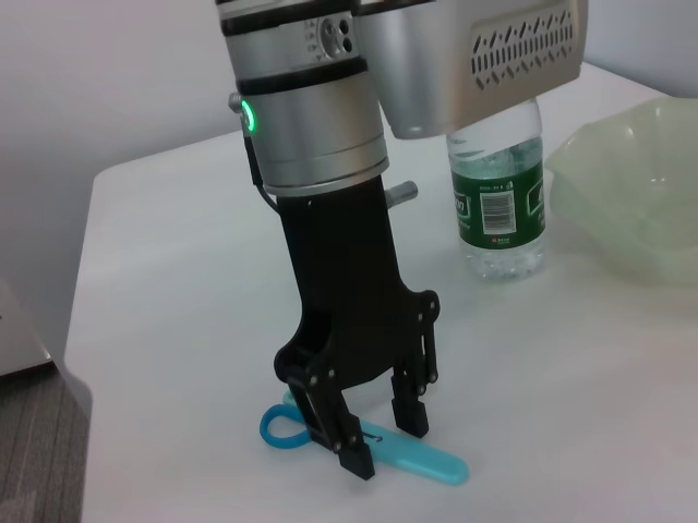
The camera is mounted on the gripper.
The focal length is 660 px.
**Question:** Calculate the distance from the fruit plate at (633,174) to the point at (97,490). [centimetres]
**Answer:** 42.5

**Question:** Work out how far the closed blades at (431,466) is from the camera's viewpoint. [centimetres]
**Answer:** 33.5

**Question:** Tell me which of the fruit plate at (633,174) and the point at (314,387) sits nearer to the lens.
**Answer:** point at (314,387)

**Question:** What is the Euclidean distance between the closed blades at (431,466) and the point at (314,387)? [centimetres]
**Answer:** 8.9

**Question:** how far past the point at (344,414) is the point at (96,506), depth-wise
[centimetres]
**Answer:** 6.2

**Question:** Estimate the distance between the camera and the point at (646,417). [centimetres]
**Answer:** 34.2

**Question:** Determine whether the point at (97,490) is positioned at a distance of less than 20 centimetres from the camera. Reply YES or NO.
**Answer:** NO.

